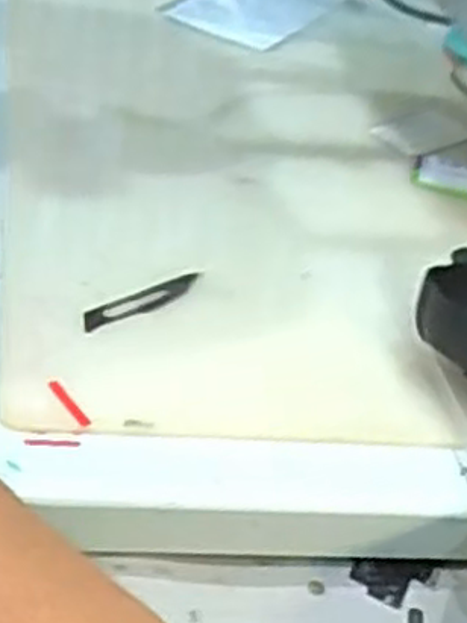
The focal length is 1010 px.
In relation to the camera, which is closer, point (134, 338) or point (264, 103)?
point (134, 338)

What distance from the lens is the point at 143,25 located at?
504 mm

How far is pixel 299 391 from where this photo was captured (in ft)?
0.917

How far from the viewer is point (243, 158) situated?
38.5 cm

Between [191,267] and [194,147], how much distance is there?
8.2 cm

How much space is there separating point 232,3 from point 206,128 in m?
0.157

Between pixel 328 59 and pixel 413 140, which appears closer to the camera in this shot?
pixel 413 140

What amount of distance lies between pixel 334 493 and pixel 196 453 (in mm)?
36

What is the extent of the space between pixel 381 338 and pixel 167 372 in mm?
68

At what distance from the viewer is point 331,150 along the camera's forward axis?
40.8 centimetres

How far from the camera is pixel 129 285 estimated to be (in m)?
0.303

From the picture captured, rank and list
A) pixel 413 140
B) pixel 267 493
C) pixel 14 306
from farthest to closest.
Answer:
pixel 413 140, pixel 14 306, pixel 267 493

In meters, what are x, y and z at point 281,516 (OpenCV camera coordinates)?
(0.012, 0.051, 0.251)

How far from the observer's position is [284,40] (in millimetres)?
481

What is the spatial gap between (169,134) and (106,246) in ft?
0.286

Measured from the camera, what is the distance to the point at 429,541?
0.265 metres

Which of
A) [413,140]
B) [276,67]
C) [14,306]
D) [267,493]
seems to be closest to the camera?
[267,493]

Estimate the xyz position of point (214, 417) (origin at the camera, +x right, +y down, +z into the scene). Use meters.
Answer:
(-0.005, 0.028, 0.268)

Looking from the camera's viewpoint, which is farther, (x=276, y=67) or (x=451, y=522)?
(x=276, y=67)

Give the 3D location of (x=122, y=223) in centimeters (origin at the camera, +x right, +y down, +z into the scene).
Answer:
(-3.6, -2.8, 33.1)

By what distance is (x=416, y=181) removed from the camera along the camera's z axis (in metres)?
0.397

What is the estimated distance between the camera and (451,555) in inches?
10.60
